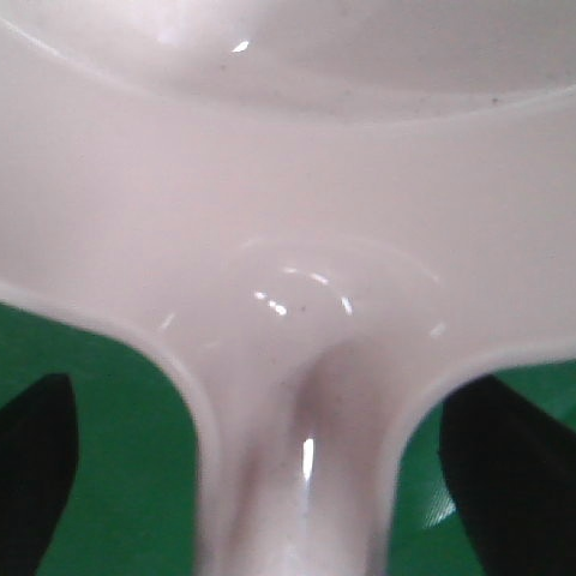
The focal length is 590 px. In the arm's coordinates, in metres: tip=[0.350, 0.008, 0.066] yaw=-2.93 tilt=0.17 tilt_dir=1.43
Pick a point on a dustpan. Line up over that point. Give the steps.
Dustpan: at (277, 180)
Going straight down, the gripper lands at: (261, 410)
Gap right in the picture ≈ 0.001 m
Gap up in the picture ≈ 0.040 m
Picture right, in the arm's axes = (cos(yaw), sin(yaw)) = (cos(-2.93), sin(-2.93)) = (-0.978, -0.210)
Picture up, in the arm's axes = (-sin(yaw), cos(yaw)) = (0.210, -0.978)
Move = gap right × picture right + gap up × picture up = 0.001 × (-0.978, -0.210) + 0.040 × (0.210, -0.978) = (0.007, -0.039) m
Goal = tip + move = (0.350, 0.008) + (0.007, -0.039) = (0.357, -0.031) m
Length of the move = √(0.007² + (-0.039)²) = 0.040 m
Already lined up (within 0.02 m)? 0.040 ≥ 0.02, so no
